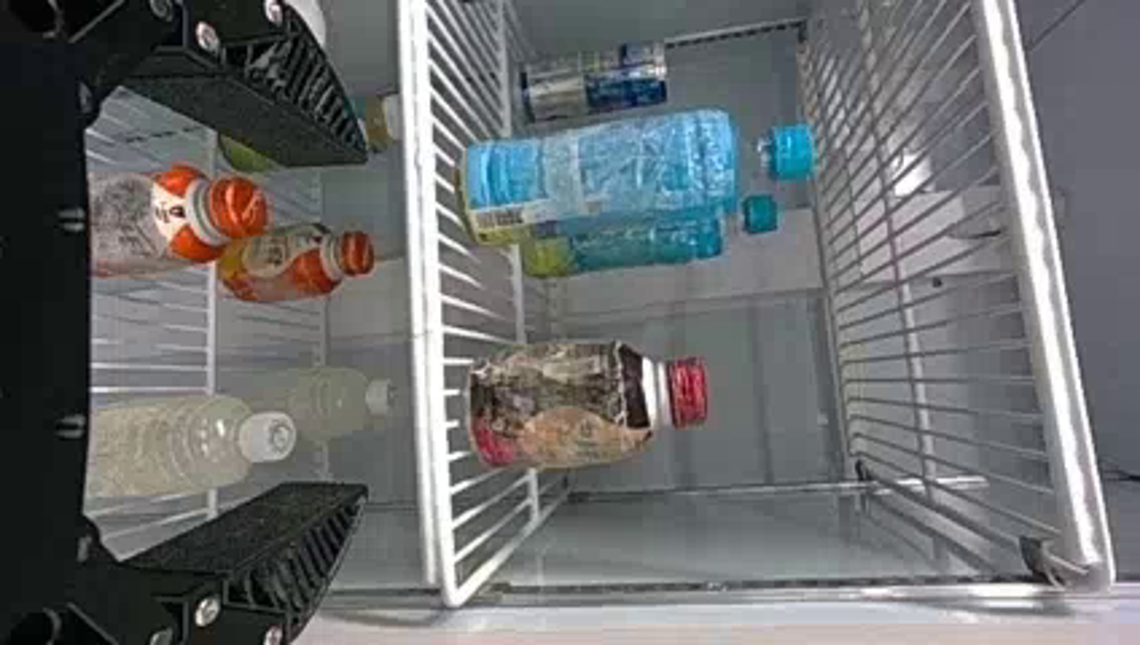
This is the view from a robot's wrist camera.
**Question:** What's the overall length of the red-capped dark plastic bottle at pixel (560, 404)? I need it in cm. Leave out the unit.
**Answer:** 12.6

**Question:** how wide would u say the red-capped dark plastic bottle at pixel (560, 404) is
I need it in cm. Leave out the unit.
**Answer:** 6.7

**Question:** Estimate depth: the red-capped dark plastic bottle at pixel (560, 404). I need it in cm. Leave out the unit.
**Answer:** 30.6

